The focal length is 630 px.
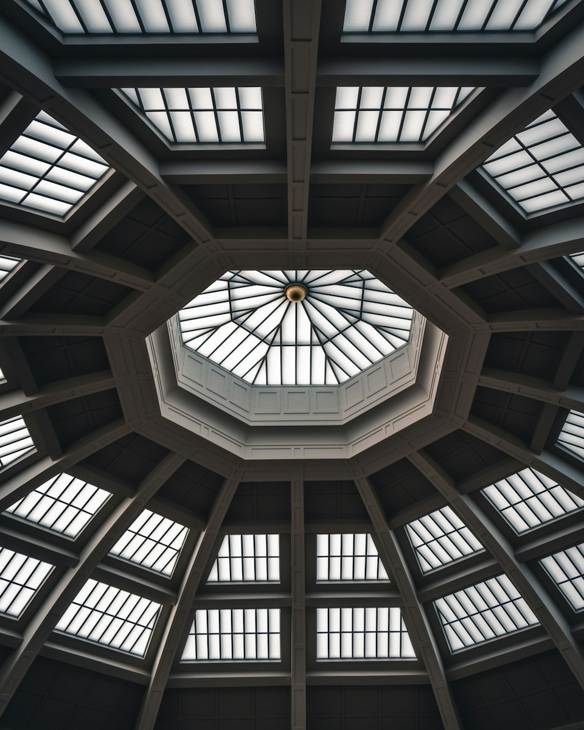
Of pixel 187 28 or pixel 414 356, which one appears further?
pixel 414 356

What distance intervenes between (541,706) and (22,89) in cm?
2789

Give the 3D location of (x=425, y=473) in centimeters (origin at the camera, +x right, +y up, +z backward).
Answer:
(502, -408, -2355)

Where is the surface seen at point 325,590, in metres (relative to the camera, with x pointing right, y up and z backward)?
(1.48, -9.86, -27.40)

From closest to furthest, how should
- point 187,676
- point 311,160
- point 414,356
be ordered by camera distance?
point 311,160 → point 414,356 → point 187,676

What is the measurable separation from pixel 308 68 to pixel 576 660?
22994mm

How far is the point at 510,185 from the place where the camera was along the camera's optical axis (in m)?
15.4

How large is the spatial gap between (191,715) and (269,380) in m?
15.0

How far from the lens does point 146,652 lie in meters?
27.1

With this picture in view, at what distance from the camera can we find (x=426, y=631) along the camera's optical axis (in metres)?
26.3

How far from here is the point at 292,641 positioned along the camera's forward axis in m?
26.6

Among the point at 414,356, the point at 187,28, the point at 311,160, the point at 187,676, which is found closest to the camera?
the point at 187,28

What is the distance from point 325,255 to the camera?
59.3 ft

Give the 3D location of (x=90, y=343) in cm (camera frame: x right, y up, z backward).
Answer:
(-642, 69, -2004)

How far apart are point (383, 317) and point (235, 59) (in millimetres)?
12853

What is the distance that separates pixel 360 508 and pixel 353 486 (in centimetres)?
127

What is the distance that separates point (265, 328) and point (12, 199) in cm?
1108

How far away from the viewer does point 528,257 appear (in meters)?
15.8

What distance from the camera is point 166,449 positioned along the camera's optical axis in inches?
927

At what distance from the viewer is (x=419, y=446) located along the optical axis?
2275cm

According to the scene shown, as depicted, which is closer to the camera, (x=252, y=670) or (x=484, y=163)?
(x=484, y=163)

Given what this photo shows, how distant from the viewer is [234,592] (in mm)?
27111
